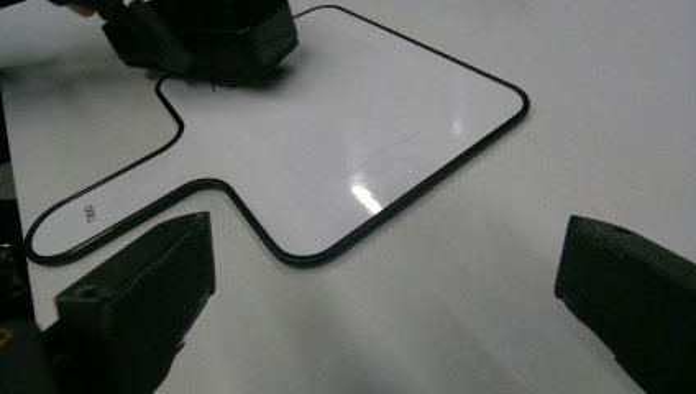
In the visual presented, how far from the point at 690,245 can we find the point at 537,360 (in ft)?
0.260

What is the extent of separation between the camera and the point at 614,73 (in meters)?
0.206

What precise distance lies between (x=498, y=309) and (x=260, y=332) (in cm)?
9.0

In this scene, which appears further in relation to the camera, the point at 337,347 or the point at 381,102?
the point at 381,102

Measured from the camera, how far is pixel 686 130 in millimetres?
172

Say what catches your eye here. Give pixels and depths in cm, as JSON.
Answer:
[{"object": "faint dark scribble", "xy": [222, 81], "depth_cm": 24.9}, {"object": "eraser", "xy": [238, 32], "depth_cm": 19.9}]

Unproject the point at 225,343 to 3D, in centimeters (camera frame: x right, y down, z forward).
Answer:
(-4.7, 5.6, 13.6)

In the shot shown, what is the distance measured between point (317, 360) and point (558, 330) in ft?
0.281

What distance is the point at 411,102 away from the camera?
208 millimetres

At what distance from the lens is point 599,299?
76mm

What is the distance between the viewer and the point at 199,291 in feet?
0.269

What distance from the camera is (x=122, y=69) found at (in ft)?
0.946

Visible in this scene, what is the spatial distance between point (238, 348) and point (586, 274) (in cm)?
11.7

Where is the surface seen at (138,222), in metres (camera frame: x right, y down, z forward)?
(-0.104, 0.013, 0.177)

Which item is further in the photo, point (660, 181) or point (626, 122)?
point (626, 122)

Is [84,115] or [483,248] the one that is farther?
[84,115]

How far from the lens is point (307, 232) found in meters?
0.160

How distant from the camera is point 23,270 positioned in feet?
0.582
